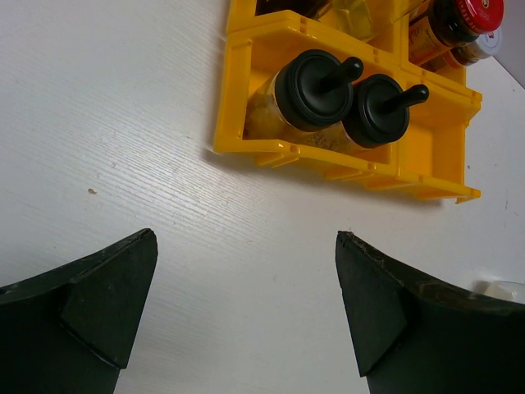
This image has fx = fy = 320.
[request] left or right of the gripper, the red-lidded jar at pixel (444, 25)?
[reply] Right
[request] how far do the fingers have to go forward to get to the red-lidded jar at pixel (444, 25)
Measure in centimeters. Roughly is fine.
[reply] 26 cm
